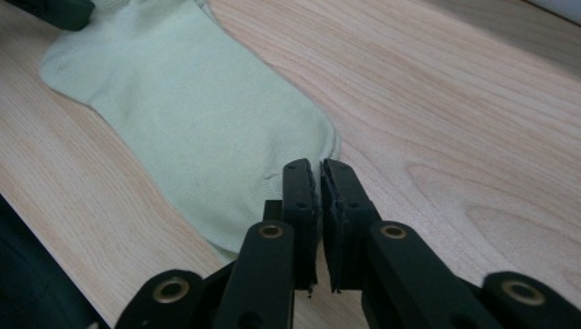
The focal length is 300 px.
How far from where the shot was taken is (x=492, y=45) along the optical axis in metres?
0.139

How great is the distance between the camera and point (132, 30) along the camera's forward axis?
0.168 metres

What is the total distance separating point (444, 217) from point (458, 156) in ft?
0.089

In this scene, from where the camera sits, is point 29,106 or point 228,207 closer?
point 228,207

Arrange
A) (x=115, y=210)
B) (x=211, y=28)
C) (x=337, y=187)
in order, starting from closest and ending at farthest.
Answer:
1. (x=337, y=187)
2. (x=115, y=210)
3. (x=211, y=28)

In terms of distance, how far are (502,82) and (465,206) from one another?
60mm

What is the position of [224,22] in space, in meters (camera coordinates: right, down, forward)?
(-0.037, -0.079, 0.165)

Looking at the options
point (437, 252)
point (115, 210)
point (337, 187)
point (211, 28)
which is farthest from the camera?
point (211, 28)

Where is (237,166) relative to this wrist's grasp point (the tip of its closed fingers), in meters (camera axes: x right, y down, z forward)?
(-0.031, -0.006, 0.013)

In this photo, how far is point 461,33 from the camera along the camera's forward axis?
0.143 m

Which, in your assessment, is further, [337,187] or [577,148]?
[577,148]

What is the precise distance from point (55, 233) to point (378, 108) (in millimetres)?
166

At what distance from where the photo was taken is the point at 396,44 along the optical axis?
146mm

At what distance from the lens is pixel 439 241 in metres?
0.119

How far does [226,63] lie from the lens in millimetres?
152

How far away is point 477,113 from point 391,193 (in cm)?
5.4

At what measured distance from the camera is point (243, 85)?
143 mm

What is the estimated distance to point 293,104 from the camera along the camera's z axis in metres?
0.131

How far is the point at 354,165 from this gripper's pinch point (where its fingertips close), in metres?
0.029

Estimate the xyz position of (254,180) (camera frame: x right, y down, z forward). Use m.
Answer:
(-0.015, 0.007, 0.121)

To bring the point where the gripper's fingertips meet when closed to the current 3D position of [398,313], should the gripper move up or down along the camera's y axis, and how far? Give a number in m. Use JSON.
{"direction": "down", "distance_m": 0.019}

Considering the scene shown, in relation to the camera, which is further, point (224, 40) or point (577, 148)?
point (224, 40)

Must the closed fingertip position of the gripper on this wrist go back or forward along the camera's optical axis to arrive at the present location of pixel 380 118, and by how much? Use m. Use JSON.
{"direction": "forward", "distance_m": 0.025}

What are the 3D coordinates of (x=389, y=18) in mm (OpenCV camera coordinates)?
(51, -74, 151)

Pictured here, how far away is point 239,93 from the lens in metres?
0.141

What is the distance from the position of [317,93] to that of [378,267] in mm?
101

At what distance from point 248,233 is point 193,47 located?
0.129 meters
